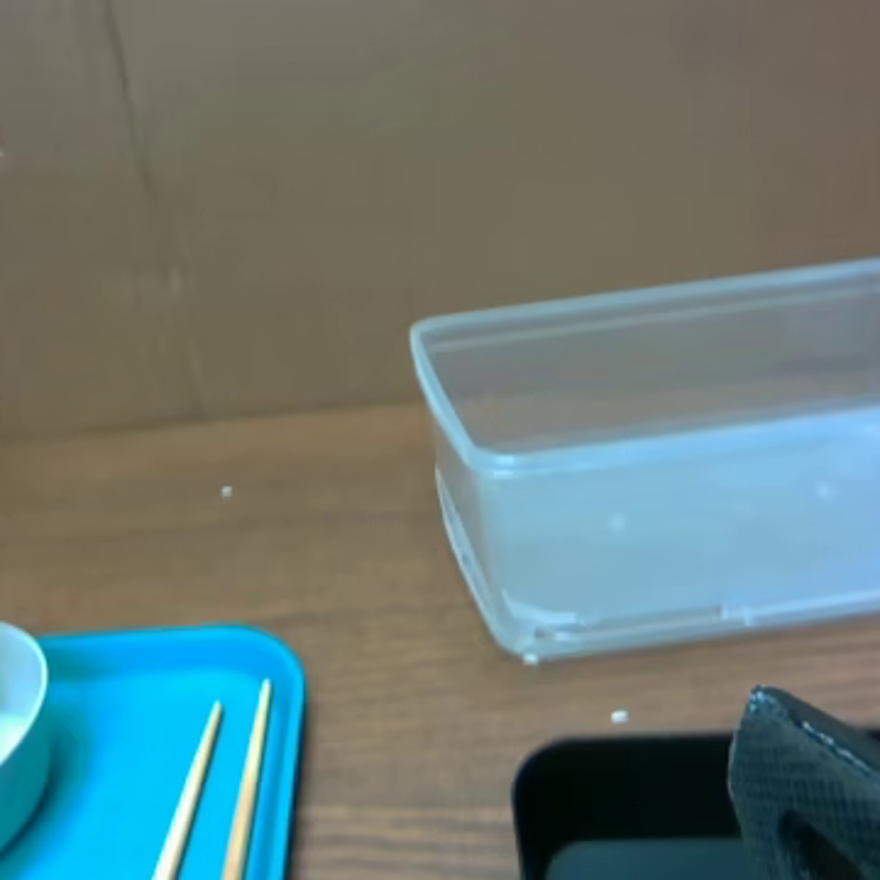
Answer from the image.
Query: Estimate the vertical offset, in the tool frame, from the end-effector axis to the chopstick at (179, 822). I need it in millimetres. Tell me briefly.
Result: The gripper should go 183 mm down.
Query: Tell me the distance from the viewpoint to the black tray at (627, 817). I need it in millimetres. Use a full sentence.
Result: From where the picture was taken, the black tray is about 267 mm away.
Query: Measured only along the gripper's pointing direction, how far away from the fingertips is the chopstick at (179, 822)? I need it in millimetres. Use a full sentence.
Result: The approach-axis offset between the TCP and the chopstick at (179, 822) is 137 mm.
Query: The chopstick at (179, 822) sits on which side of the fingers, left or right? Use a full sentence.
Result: Horizontally, the chopstick at (179, 822) is offset from the gripper to the left.
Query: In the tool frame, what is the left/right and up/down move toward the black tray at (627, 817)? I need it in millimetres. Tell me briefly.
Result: Move 93 mm to the right and 157 mm down.
